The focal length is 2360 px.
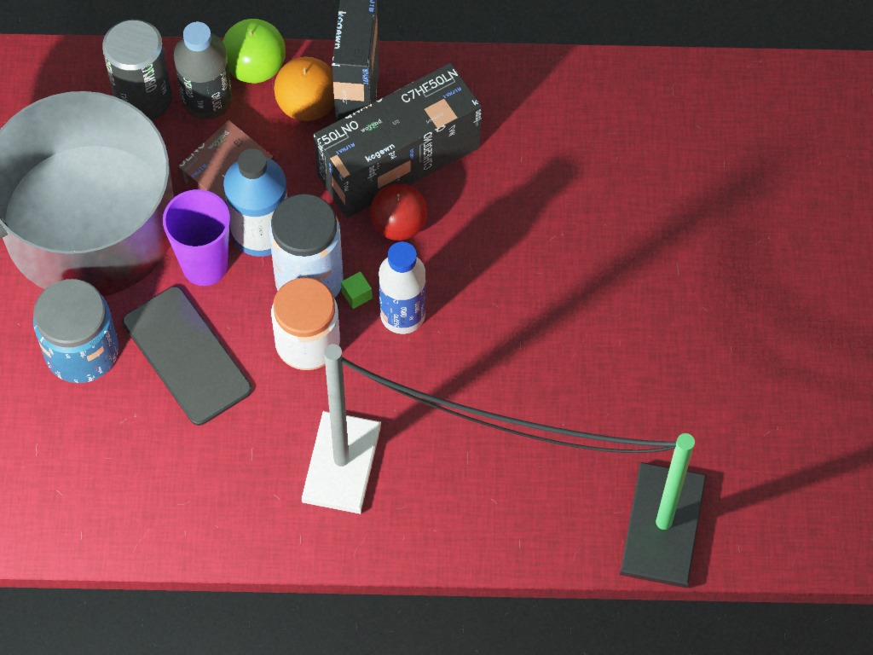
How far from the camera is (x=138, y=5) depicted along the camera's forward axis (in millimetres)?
3799

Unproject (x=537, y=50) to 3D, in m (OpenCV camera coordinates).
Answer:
(0.118, -0.322, 2.746)

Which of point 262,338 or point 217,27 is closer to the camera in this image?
point 262,338

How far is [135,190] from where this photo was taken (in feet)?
8.724

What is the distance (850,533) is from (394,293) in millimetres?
546

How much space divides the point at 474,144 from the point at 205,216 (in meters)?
0.323

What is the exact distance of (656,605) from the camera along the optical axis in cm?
337.5

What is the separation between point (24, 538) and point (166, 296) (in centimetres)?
31.2

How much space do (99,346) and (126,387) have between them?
0.077 meters

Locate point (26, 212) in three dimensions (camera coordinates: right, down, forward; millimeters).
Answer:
(-460, -129, 2646)

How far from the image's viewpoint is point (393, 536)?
98.04 inches

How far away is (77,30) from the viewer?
3778 mm

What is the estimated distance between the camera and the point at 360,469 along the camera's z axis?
250.6 centimetres

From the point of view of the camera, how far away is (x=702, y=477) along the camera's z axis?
2505mm

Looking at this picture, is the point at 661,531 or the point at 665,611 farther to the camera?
the point at 665,611

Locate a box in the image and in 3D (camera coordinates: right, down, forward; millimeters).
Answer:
(355, 56), at (-87, -292, 2537)

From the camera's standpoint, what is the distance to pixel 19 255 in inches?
100.77

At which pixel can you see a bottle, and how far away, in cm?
(203, 72), 261.5 cm
